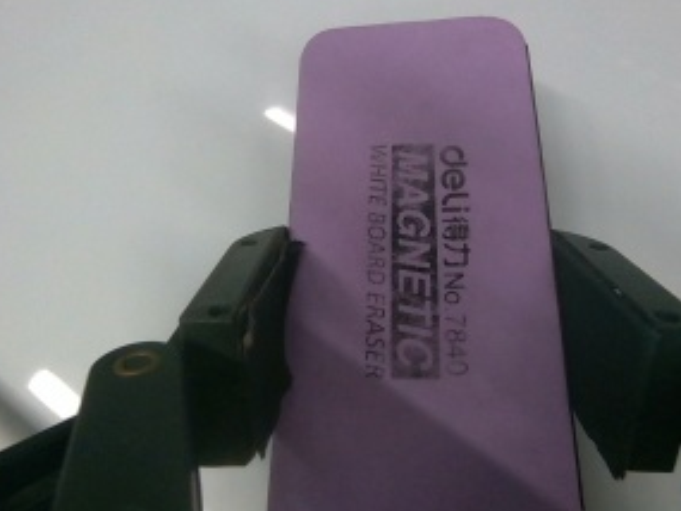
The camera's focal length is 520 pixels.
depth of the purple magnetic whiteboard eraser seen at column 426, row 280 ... 0.08 metres
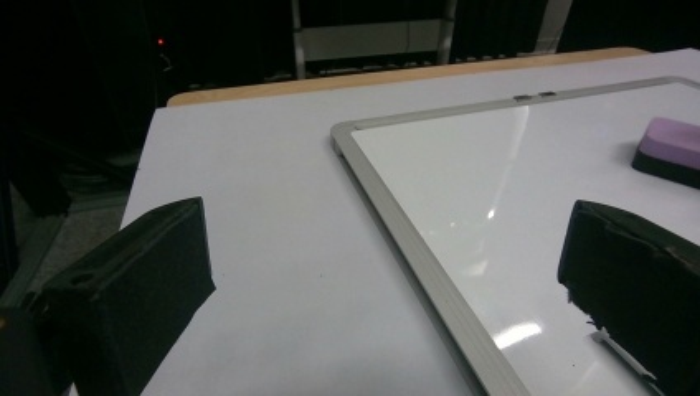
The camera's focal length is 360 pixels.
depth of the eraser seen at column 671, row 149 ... 0.26 metres
